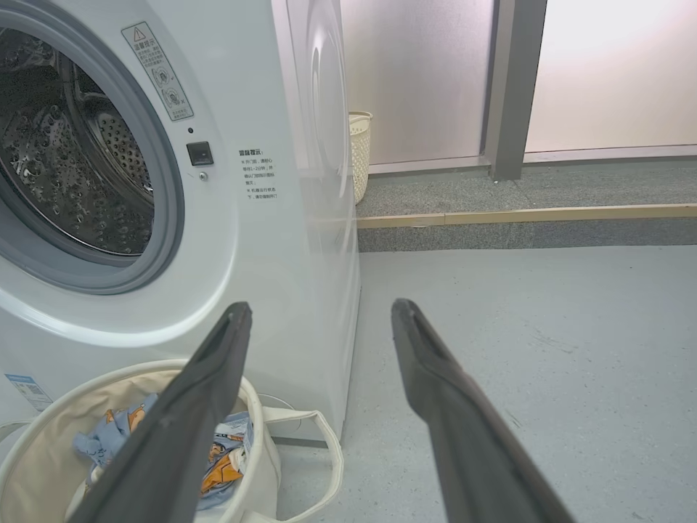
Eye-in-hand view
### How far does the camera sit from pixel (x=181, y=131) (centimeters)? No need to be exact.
Roughly 34 cm.

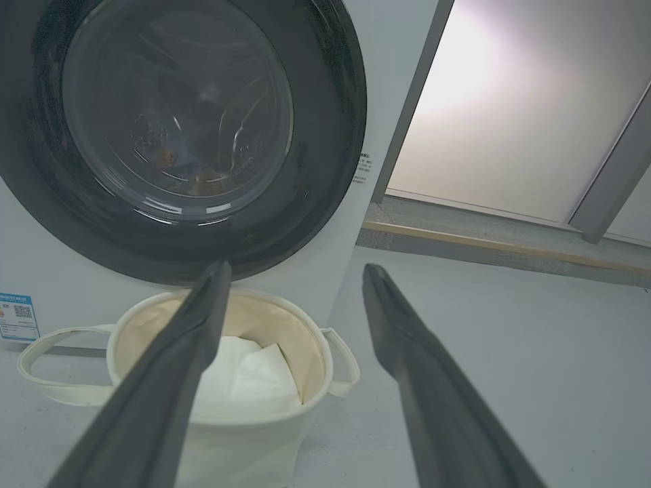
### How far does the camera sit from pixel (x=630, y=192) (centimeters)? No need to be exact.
Roughly 175 cm.

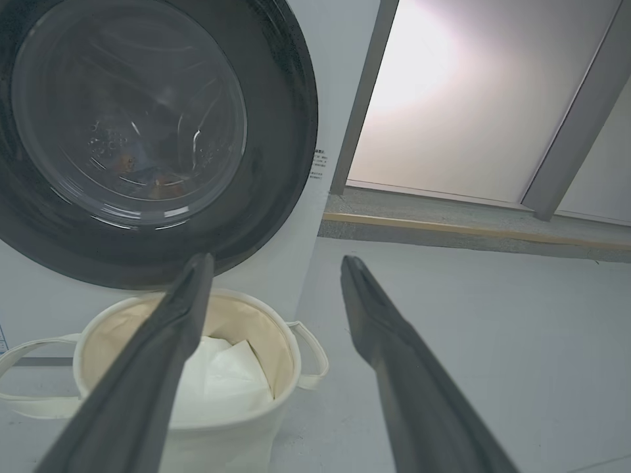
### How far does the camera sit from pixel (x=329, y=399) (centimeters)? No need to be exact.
Roughly 70 cm.

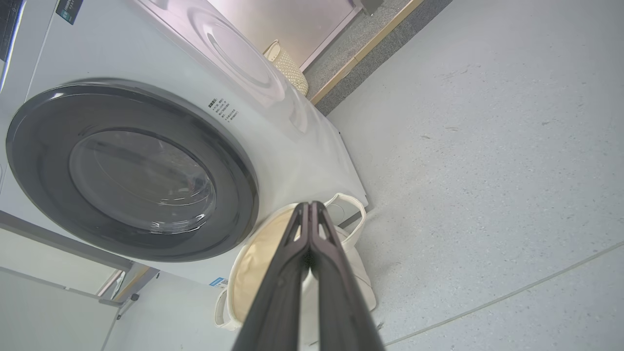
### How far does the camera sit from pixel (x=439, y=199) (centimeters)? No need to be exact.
Roughly 57 cm.

